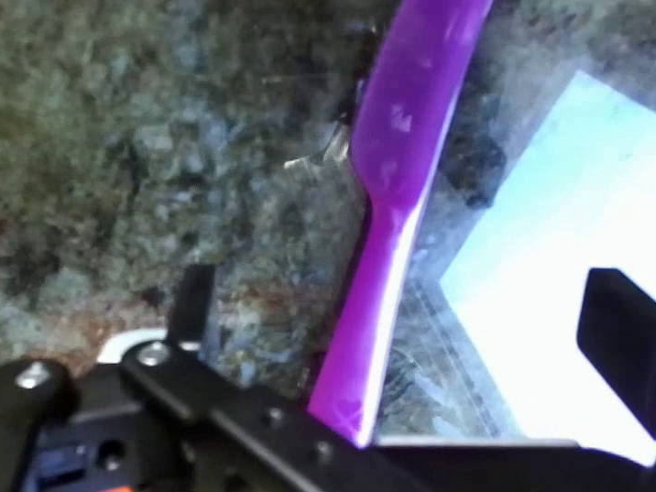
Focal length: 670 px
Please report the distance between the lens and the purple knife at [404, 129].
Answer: It's roughly 15.3 centimeters from the lens.
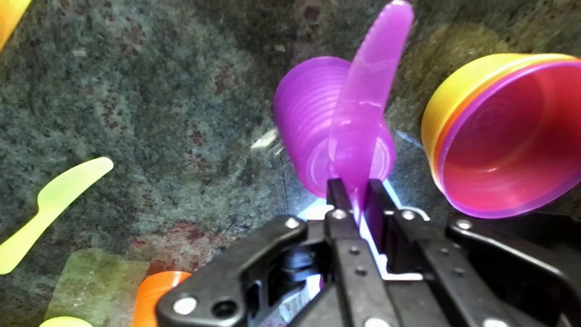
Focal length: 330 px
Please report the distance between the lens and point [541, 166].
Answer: It's roughly 26.3 centimeters from the lens.
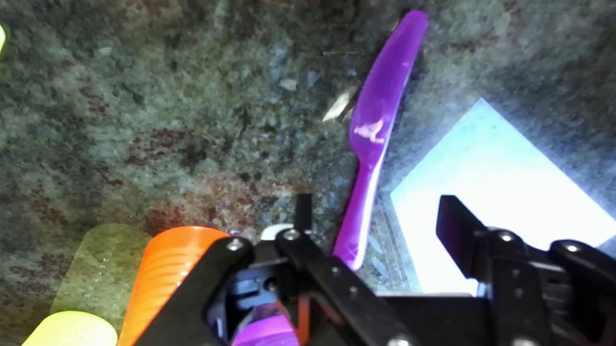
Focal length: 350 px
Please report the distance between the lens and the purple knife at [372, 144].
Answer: It's roughly 19.3 centimeters from the lens.
